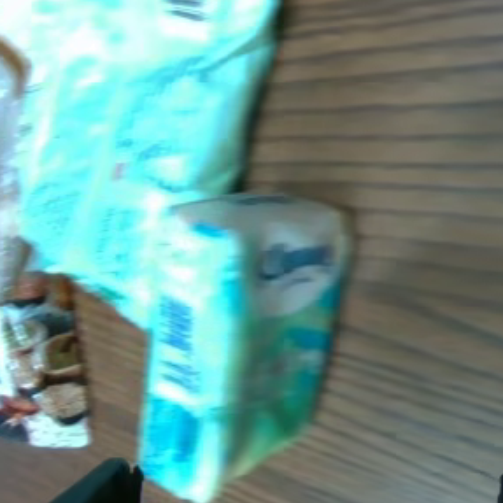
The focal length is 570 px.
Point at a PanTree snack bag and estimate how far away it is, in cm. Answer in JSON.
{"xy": [253, 253], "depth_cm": 12.6}
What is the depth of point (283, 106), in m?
0.17
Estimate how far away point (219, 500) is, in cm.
21.0
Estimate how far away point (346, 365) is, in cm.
17.5
